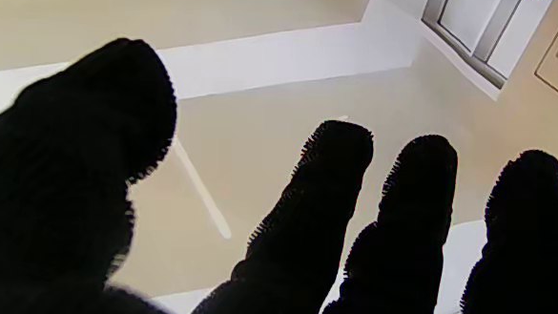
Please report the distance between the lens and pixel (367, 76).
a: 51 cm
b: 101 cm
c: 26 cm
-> a
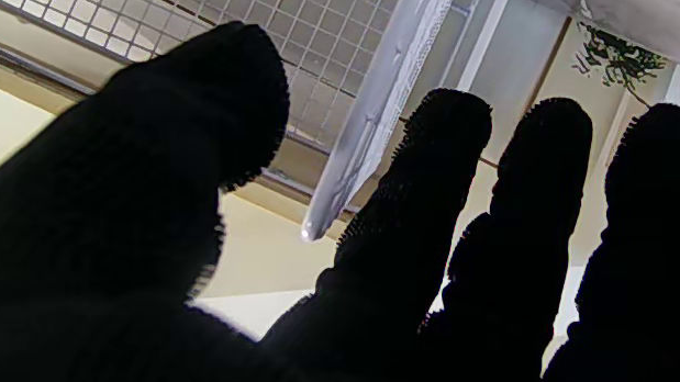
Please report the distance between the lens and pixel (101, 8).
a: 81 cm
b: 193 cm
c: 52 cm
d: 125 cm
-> c
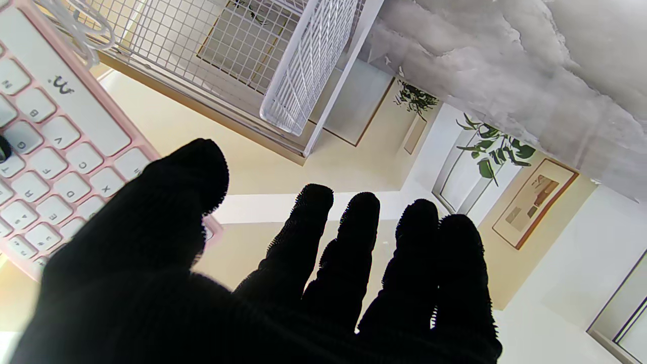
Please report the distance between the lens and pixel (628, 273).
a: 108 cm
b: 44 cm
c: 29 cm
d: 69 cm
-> b
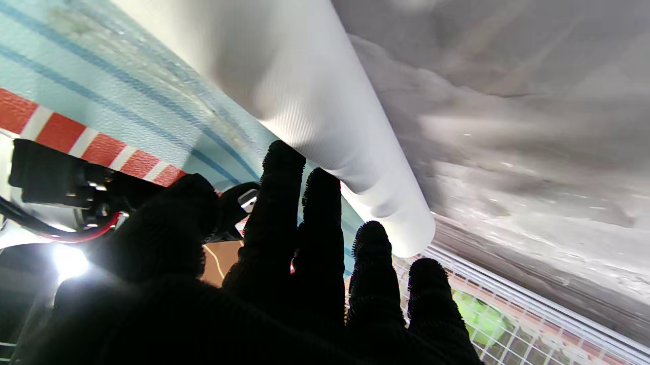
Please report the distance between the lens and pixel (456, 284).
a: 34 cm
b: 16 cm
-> a
